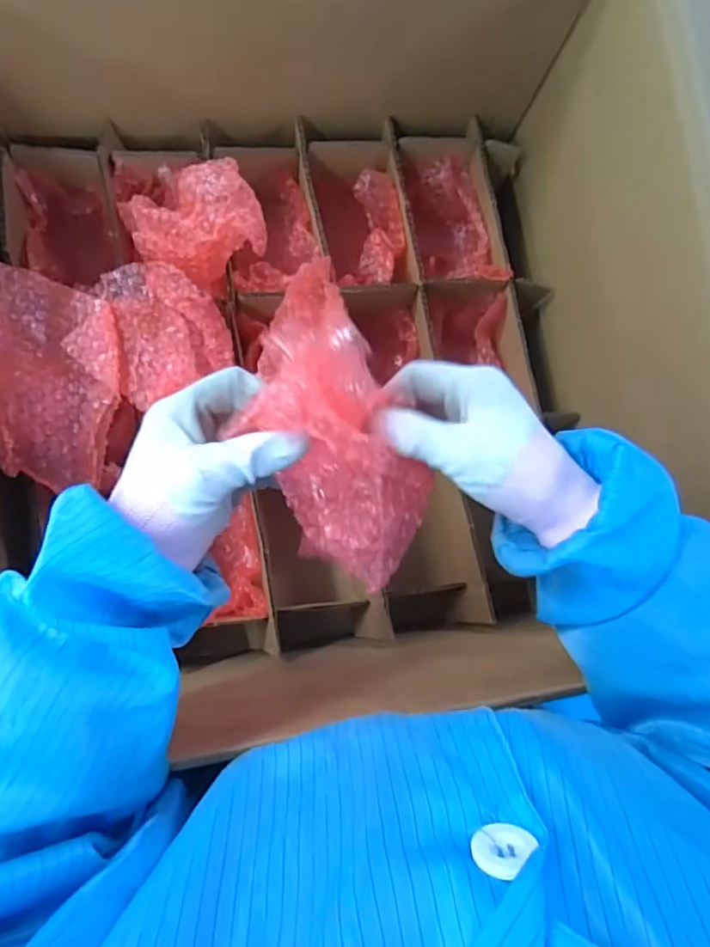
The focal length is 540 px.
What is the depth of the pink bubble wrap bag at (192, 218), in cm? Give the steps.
Endpoints: (138, 255), (239, 170)
Physical span ≈ 11.4 cm
Span in pixels = √((239 - 138)² + (255 - 170)²) = 132 px
Distance from the camera = focal length · physical span / span in pixels = 540 · 11.4 / 132 = 46.6 cm
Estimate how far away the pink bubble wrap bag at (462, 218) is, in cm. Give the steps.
Endpoints: (442, 158), (469, 279)
Physical span ≈ 13.2 cm
Span in pixels = √((469 - 442)² + (279 - 158)²) = 124 px
Distance from the camera = focal length · physical span / span in pixels = 540 · 13.2 / 124 = 57.5 cm
